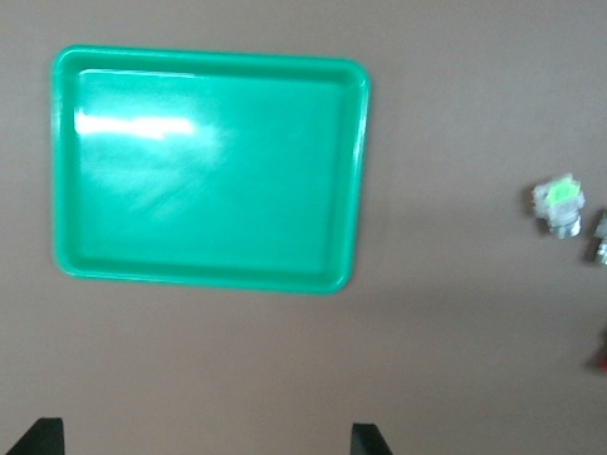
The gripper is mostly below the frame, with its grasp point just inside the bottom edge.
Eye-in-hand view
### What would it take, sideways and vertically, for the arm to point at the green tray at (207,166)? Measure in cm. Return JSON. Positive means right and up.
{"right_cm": -2.6, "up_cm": 14.1}

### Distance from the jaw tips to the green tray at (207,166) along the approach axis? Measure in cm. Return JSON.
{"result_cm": 40.2}

